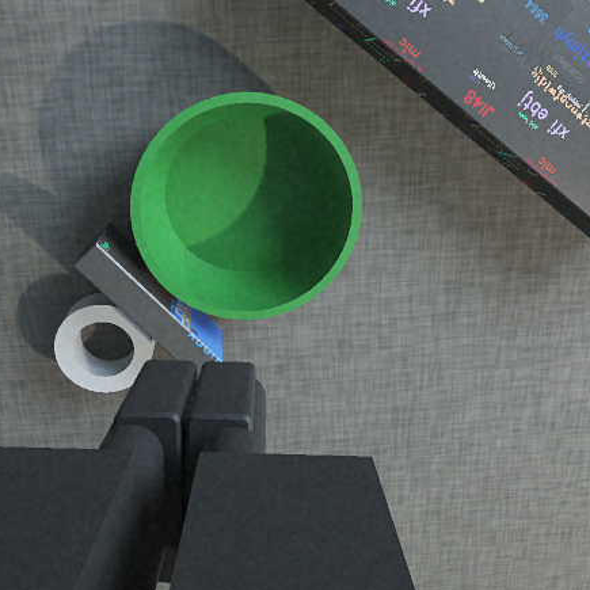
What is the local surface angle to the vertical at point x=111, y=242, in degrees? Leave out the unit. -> 0
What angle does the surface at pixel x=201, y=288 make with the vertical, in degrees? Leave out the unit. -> 8
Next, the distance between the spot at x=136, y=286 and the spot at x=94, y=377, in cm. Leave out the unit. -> 6.9
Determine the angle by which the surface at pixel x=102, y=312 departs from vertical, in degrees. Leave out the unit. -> 88
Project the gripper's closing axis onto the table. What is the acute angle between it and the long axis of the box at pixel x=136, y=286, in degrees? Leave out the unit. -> 47
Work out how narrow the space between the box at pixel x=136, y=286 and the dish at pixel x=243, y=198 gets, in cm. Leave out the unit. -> 0.7
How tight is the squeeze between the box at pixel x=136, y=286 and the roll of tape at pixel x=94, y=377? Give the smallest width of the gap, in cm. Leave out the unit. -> 0.6
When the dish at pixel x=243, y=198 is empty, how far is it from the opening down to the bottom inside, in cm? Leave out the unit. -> 3.6
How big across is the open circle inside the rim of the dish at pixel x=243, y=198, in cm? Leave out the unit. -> 9.9
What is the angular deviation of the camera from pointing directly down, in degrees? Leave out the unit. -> 22
